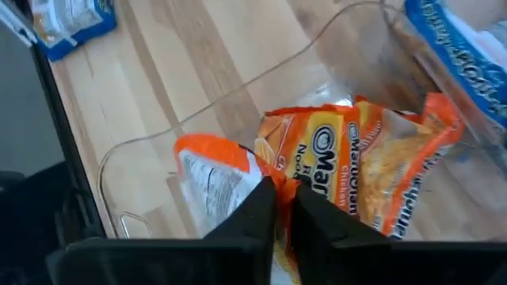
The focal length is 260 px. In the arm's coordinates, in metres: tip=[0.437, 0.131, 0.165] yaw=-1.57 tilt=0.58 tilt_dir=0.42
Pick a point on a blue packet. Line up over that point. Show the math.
Blue packet: at (71, 20)
Going straight down, the gripper lands at: (282, 187)
Error right in the image ≈ -0.296 m
Error up in the image ≈ 0.212 m
Image right, in the arm's axes = (cos(yaw), sin(yaw)) = (cos(-1.57), sin(-1.57)) = (0.001, -1.000)
Image up, in the arm's axes = (-sin(yaw), cos(yaw)) = (1.000, 0.001)
Move = error right × image right + error up × image up = -0.296 × (0.001, -1.000) + 0.212 × (1.000, 0.001) = (0.212, 0.296) m
Target = tip + move = (0.437, 0.131) + (0.212, 0.296) = (0.649, 0.427) m
Length of the move = √(0.212² + 0.296²) = 0.364 m
Lined up before moving (within 0.02 m)? 0.364 ≥ 0.02, so no
